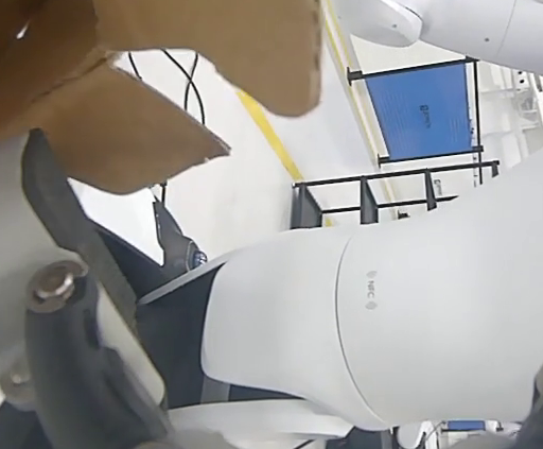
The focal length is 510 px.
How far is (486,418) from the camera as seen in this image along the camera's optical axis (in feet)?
1.58

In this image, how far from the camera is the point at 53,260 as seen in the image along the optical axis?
0.09 m

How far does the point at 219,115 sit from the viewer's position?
2.09 meters

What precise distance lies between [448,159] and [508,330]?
387.3 cm

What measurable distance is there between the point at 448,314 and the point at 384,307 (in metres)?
0.06

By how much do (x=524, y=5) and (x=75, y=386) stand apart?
0.55 metres

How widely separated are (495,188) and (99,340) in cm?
44.6

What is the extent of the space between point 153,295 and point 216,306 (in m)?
0.34

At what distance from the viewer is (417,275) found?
478mm

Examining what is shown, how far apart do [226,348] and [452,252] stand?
0.28m

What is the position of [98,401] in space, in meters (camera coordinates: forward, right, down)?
(0.076, -0.023, 0.023)

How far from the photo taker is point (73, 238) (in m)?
0.10

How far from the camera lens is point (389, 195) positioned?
3.59 m

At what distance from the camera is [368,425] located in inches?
21.92

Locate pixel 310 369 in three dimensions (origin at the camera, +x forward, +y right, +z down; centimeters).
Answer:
(53.6, 4.0, 14.5)

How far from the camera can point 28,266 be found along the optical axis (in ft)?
0.30

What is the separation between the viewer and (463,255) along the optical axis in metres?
0.45

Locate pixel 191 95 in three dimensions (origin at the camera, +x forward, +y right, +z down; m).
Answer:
(1.878, -0.296, -0.474)
